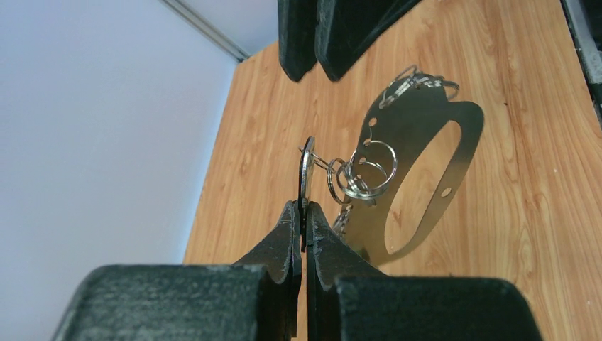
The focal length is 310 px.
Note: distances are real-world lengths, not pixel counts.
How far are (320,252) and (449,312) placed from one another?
5.7 centimetres

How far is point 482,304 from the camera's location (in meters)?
0.033

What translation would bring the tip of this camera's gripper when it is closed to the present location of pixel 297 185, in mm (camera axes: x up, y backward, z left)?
(-3, -376, 15)

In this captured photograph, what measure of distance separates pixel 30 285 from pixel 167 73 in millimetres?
512

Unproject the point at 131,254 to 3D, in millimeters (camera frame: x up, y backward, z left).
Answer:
(-166, -622, 357)

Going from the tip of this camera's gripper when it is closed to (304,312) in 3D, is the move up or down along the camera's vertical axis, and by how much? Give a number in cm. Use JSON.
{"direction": "down", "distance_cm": 2.4}

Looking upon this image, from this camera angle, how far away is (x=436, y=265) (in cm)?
33.2

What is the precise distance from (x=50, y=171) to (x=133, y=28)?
14.73 inches

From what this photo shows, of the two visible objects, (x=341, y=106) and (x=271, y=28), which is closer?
(x=341, y=106)

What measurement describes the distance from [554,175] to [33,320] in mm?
754

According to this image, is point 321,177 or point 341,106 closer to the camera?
point 321,177

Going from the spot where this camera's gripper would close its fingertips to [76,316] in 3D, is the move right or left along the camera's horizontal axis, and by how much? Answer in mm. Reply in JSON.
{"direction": "left", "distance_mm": 23}

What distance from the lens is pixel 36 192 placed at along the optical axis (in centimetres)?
52.6

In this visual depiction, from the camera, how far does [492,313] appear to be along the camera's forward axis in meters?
0.032

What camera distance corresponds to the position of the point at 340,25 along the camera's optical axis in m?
0.108

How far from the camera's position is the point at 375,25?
0.119 m

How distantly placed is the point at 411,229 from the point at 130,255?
0.556 metres

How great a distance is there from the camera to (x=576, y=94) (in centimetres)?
30.8

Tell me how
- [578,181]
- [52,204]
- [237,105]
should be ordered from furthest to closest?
[237,105], [52,204], [578,181]

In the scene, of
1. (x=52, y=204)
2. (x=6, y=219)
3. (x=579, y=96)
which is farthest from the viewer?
(x=52, y=204)

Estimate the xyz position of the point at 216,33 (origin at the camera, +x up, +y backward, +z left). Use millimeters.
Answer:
(398, -869, 256)

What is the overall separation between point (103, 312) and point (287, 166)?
535 mm

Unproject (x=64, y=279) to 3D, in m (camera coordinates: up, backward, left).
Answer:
(-0.187, -0.535, 0.426)

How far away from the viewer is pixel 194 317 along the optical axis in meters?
0.031

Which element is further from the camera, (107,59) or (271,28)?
(271,28)

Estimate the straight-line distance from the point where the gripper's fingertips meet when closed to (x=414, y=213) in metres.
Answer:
0.260

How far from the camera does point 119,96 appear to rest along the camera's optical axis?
657mm
